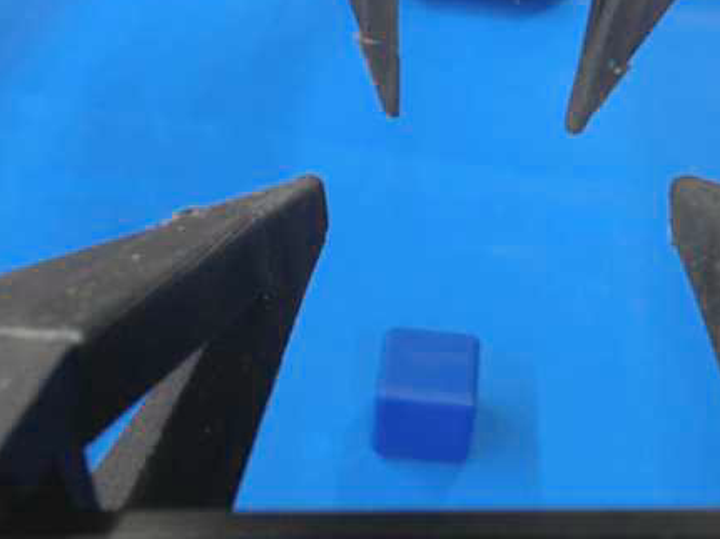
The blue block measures 39 millimetres across.
